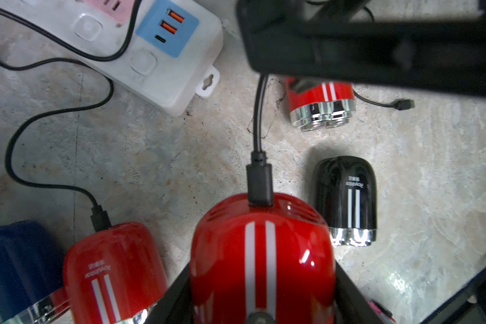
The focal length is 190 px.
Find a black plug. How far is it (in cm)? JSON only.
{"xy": [259, 169], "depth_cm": 8.0}
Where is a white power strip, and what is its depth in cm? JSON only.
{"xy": [165, 68], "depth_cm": 14.1}
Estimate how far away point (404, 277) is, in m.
0.19
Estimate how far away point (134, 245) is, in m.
0.13
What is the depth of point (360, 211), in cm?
15.2
